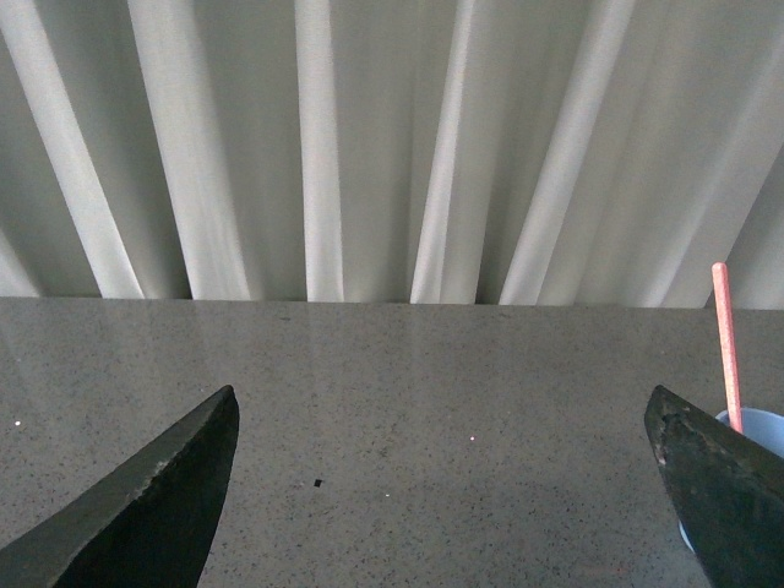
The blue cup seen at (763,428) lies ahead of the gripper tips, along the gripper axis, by 16 cm.
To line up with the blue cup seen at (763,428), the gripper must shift right.
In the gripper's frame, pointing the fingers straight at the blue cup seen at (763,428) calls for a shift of 24 cm right and 16 cm down.
